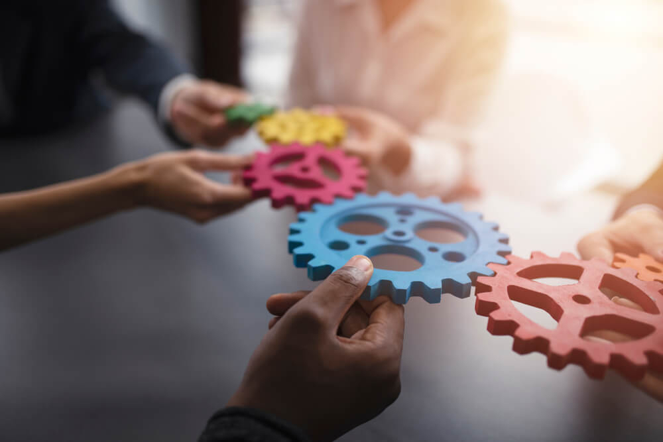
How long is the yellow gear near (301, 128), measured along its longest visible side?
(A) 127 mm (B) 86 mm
(B) 86 mm
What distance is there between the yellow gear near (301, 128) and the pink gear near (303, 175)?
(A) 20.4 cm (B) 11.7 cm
(B) 11.7 cm
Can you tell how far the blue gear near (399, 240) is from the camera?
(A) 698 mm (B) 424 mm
(B) 424 mm
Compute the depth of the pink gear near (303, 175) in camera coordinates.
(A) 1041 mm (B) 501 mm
(B) 501 mm
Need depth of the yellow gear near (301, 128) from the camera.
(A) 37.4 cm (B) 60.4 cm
(B) 60.4 cm
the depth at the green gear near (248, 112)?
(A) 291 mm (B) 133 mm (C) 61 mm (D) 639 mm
(D) 639 mm
